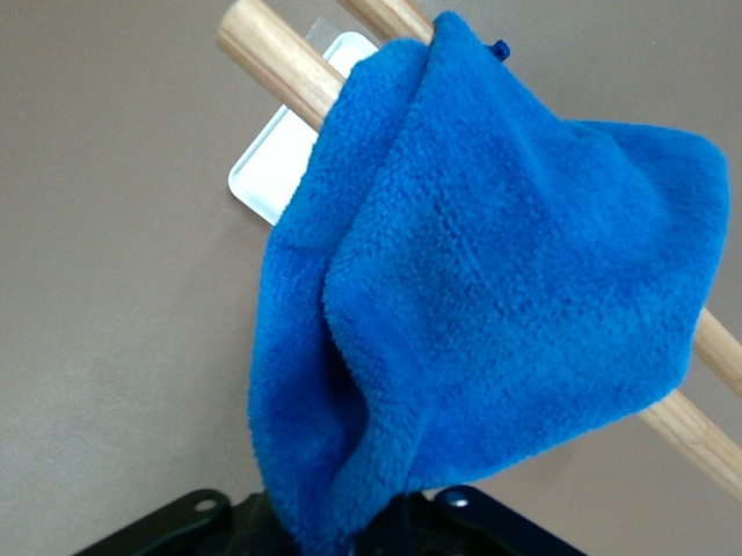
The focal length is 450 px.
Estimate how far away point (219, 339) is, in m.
0.241
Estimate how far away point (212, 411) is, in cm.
24.4
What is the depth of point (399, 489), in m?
0.098
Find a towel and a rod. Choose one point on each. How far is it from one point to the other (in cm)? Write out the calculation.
Towel: pixel (487, 278), depth ≈ 10.7 cm
Rod: pixel (268, 58), depth ≈ 10.4 cm
Gap across the image ≈ 7.3 cm
Depth gap = 10.7 - 10.4 = 0.3 cm
Total distance = √(gap across the image² + depth gap²) = √(7.3² + 0.3²) = 7.3 cm
